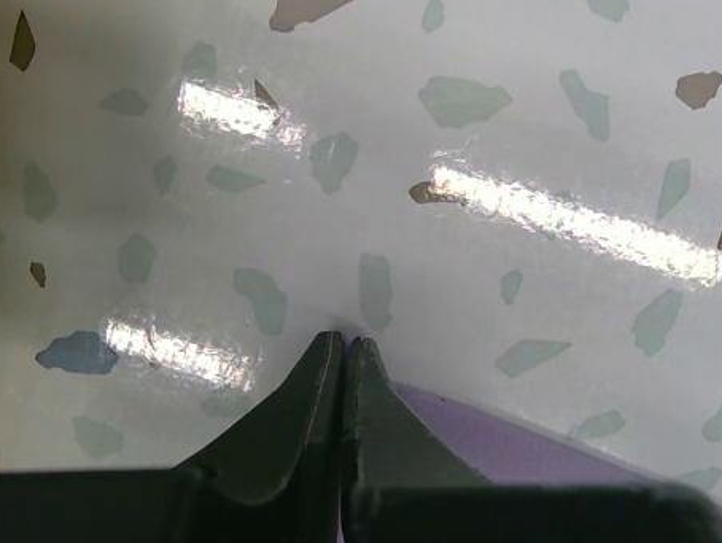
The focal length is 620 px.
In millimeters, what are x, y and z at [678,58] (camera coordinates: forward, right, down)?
(138, 73, -49)

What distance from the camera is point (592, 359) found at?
15.2 cm

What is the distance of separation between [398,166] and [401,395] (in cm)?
5.6

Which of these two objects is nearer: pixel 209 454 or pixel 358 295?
pixel 209 454

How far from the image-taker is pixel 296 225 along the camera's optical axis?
0.15m

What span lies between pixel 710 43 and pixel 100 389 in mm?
168

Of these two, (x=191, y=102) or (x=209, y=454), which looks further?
(x=191, y=102)

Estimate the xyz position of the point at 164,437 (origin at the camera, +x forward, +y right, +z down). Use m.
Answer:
(0.159, -0.049, 0.041)

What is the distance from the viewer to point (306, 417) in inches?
3.71

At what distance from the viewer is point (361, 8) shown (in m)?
0.14

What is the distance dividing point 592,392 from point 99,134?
0.14 m

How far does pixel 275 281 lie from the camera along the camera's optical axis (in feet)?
0.49

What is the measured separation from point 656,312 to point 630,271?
0.01m

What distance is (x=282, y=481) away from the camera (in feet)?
0.22

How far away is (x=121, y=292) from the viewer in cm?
15.2

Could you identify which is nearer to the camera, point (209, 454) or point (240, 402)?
point (209, 454)

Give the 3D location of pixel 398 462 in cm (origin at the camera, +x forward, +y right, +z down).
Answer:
(7.8, 0.5, 2.4)

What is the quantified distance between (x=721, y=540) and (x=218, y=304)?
131mm

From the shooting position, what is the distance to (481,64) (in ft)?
0.46

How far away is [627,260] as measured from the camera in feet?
0.48

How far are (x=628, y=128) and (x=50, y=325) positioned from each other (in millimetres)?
147
